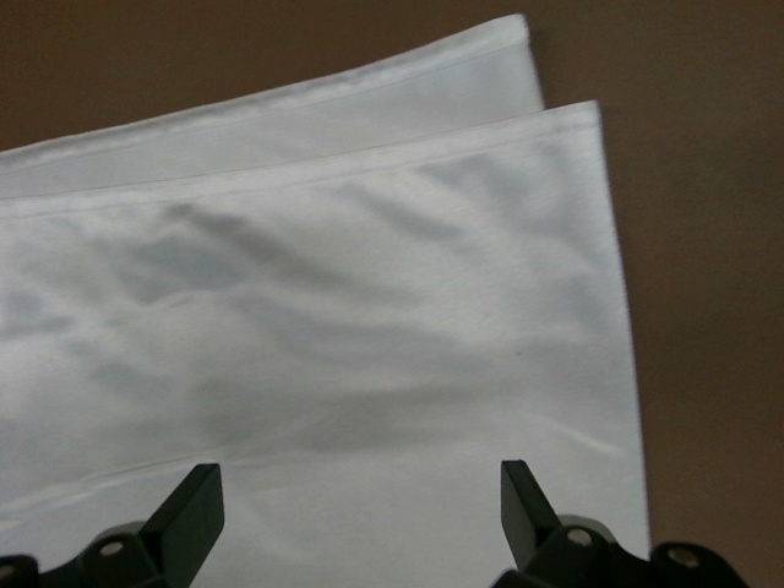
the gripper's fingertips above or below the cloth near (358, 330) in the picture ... below
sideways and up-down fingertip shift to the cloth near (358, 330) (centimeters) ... 1 left / 4 up
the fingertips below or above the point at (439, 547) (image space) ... above
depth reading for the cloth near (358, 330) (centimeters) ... 23
